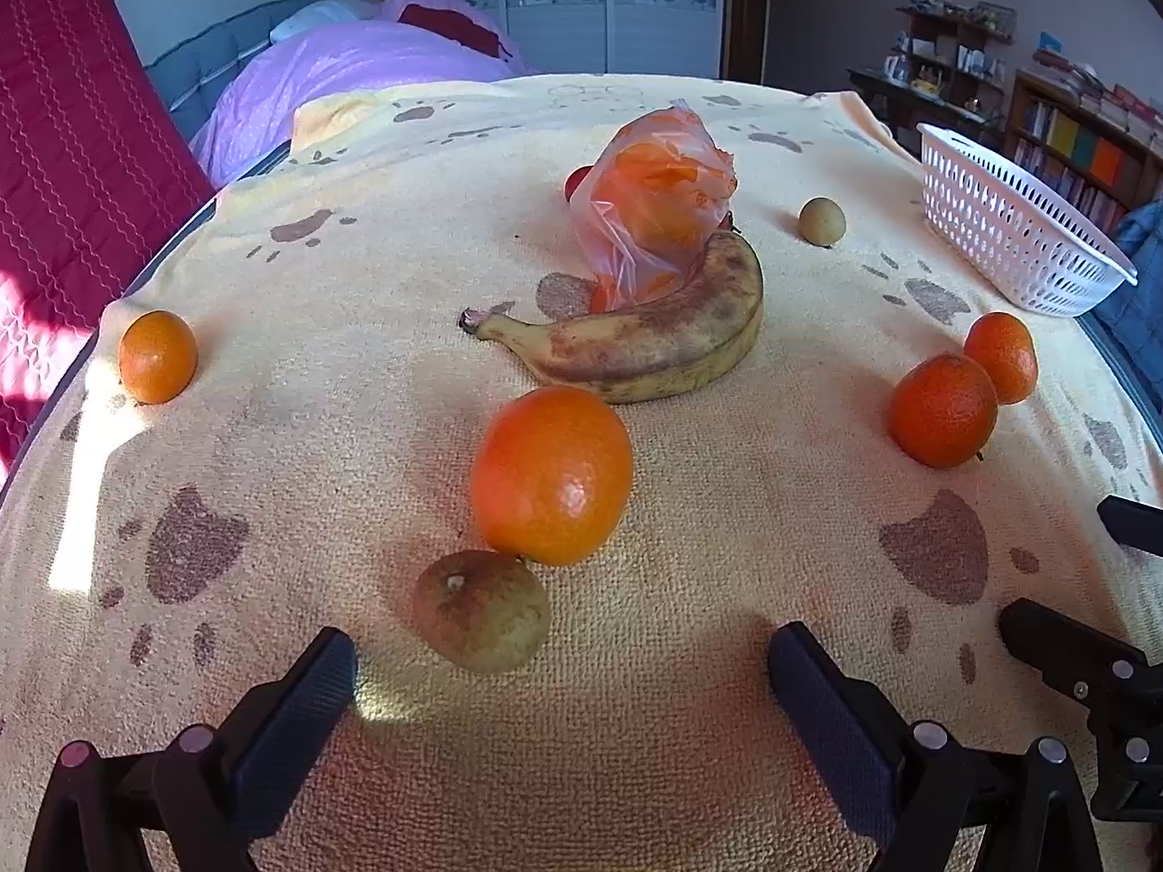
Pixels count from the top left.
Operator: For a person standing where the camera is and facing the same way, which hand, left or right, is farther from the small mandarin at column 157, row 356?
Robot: right
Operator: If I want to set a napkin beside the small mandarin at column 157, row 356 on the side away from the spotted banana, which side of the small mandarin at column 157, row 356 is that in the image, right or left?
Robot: left
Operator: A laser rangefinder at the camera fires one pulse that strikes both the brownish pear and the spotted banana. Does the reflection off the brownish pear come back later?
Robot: no
